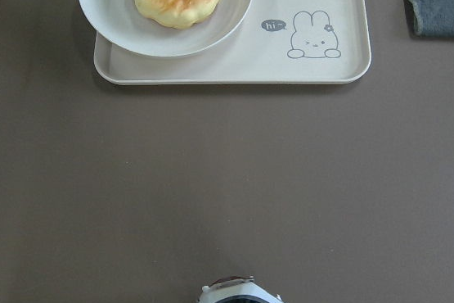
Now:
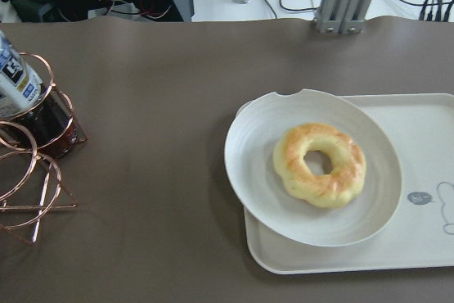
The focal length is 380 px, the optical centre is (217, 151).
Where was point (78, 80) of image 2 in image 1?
out of view
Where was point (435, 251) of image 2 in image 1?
[274, 72]
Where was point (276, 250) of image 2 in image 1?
[123, 65]
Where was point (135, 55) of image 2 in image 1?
out of view
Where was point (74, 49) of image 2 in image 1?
out of view
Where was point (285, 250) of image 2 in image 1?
[131, 65]
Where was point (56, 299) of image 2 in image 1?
out of view
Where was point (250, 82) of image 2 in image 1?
out of view
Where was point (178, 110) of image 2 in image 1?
out of view
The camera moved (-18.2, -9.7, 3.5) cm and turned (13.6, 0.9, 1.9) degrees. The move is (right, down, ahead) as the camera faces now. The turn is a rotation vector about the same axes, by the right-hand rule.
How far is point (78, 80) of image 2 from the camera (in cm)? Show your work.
Same point in image 1: out of view, so can't triangulate
Estimated depth ~ 54.0 cm
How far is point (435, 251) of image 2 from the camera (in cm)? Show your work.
Same point in image 1: (274, 72)
Lens distortion: small
Without the rotation = (274, 72) rotated by (-13.6, -0.9, -1.9) degrees = (266, 162)
Disparity in x = 266 - 435 = -169 px
Pixels from centre = 266 - 217 = 49 px
Depth = (focal length * move right - pixels from centre * move ahead) / disparity = (380 * (-18.2) - 49 * 3.5) / (-169) = (-6916 - 171.5) / (-169) = -7087.5 / (-169) = 41.9 cm
